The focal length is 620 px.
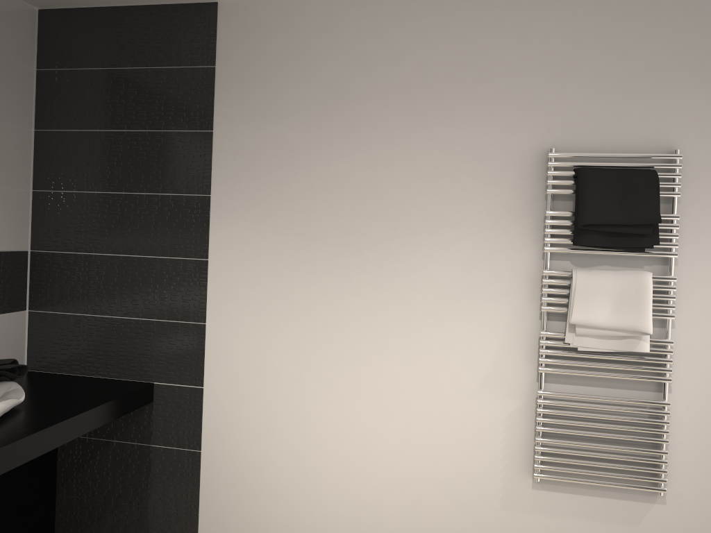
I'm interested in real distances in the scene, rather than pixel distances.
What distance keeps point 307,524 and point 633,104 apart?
7.02 feet

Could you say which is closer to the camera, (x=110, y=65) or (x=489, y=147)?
(x=489, y=147)

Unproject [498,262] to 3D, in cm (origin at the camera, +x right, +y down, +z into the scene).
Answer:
(56, 6, 243)

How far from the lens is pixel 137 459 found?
2755 mm

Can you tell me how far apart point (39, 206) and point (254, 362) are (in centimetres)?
125

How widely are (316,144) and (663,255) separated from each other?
141cm

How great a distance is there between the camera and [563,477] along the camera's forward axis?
2.35 m

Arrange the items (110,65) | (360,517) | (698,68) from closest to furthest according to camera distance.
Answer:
(698,68), (360,517), (110,65)

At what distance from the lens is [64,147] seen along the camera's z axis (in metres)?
2.82

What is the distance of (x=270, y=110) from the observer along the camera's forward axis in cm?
262

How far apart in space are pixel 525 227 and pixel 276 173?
1.05 metres

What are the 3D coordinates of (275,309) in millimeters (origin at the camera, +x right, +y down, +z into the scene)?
(-339, 268, 2621)

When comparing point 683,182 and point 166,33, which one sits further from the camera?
point 166,33

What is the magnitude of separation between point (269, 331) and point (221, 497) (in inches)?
30.0

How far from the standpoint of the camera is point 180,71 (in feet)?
8.86

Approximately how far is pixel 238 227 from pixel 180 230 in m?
0.27

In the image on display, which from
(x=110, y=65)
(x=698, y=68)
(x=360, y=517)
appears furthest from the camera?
(x=110, y=65)

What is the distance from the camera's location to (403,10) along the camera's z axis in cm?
250

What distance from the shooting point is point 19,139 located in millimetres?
2774

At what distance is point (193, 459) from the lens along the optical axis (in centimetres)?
270

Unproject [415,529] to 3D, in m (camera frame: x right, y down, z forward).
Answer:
(0.24, 1.15, 2.50)

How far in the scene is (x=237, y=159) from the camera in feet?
8.70

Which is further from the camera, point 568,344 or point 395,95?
point 395,95
